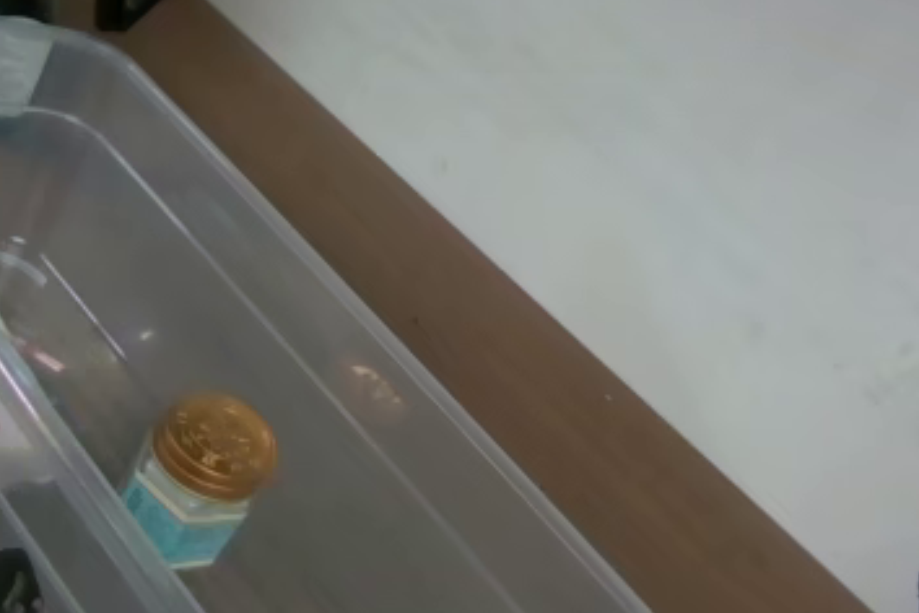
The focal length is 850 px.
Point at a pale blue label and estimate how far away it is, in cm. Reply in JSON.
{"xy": [190, 541], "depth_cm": 28.1}
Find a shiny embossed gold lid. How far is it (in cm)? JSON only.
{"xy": [214, 437], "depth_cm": 27.7}
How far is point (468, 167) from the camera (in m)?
0.693
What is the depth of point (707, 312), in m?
0.620
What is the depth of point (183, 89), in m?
0.604
